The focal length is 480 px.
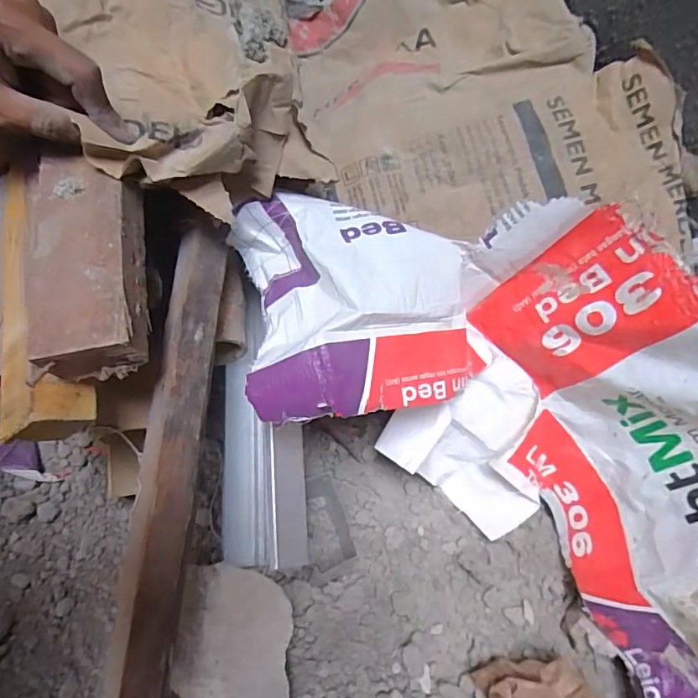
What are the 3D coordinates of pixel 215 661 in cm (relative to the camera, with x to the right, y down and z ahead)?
(-9.2, 21.5, 33.1)

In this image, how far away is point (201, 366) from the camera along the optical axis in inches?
13.45

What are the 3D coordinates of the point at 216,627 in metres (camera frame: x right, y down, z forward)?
(-0.096, 0.201, 0.346)

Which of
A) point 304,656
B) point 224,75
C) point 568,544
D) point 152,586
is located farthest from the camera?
point 568,544

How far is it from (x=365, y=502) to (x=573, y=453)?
196 mm

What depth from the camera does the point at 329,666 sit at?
0.377 m

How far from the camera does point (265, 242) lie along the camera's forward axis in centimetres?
38.0

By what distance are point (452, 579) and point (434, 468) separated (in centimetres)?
9.9

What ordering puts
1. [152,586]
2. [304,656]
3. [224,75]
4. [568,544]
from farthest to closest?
[568,544] > [304,656] > [224,75] > [152,586]

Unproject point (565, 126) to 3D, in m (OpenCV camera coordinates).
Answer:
(0.196, -0.201, 0.433)

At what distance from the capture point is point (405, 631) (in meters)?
0.422

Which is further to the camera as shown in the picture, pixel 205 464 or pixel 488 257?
pixel 205 464

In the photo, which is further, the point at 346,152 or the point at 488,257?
the point at 346,152

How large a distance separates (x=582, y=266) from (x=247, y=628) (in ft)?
1.178

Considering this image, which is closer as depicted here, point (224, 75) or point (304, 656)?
point (224, 75)

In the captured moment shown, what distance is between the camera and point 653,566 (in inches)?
14.26

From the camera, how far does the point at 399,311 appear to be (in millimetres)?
341

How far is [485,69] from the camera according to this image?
0.471 meters

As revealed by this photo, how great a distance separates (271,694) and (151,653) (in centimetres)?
11.7

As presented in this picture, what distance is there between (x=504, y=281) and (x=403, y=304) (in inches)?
4.41

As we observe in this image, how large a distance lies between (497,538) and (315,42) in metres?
0.594

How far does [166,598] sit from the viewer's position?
0.896 feet

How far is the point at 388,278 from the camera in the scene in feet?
1.138
